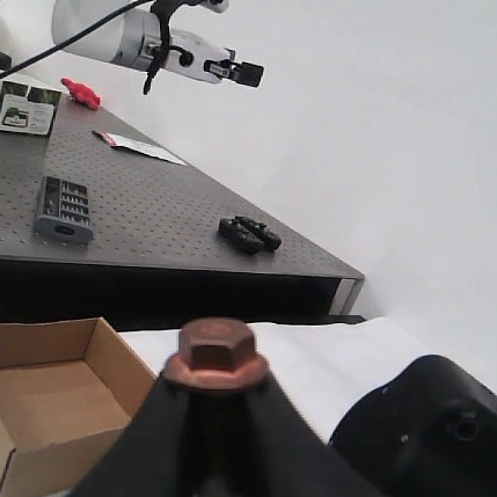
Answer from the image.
The image puts the box at (41, 396) at a depth of 49.9cm.
For the copper bolt at (216, 358), the width is 1.6cm.
Seen from the camera, the copper bolt at (216, 358) lies at a depth of 10.2cm.
